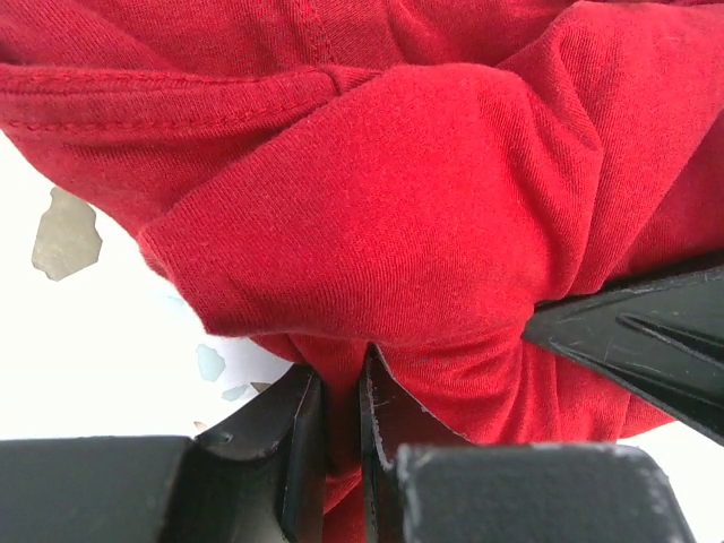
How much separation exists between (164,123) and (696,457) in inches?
16.40

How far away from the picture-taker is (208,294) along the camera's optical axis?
89 millimetres

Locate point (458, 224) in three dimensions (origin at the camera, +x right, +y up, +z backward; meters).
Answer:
(0.021, 0.012, -0.106)

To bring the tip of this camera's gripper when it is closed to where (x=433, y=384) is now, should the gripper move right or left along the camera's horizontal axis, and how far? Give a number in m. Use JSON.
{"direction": "right", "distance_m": 0.030}

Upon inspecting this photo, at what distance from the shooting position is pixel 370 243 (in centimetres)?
9.6

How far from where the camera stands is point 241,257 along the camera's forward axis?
0.089 meters

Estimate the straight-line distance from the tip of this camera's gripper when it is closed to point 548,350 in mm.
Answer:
80

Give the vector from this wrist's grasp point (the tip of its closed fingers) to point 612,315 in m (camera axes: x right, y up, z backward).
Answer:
(0.091, 0.011, -0.001)

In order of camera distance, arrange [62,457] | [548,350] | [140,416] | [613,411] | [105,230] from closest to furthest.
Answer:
[62,457] → [105,230] → [140,416] → [548,350] → [613,411]

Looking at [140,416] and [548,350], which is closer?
[140,416]

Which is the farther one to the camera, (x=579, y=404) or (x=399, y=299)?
(x=579, y=404)

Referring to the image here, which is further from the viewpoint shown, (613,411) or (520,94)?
(613,411)

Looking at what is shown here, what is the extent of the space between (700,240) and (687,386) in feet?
0.174

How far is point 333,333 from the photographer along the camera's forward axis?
4.09 inches

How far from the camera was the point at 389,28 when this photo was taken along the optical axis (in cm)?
11.2

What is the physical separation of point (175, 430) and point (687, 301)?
163 millimetres

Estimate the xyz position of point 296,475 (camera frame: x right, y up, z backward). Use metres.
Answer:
(-0.012, -0.034, -0.073)

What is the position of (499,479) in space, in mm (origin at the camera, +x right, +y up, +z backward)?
(9, -15, -32)

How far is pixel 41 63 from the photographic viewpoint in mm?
87

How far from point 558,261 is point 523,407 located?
2.73 inches

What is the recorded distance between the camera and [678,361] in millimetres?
142

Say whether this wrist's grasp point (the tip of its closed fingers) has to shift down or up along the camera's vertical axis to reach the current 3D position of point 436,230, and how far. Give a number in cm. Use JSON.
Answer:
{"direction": "up", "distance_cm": 3.5}

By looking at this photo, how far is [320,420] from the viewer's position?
0.109 m

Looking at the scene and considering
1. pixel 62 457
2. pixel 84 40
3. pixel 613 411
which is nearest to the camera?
pixel 62 457

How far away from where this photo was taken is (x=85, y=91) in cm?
8.4

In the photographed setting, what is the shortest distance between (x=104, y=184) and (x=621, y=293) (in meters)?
0.152
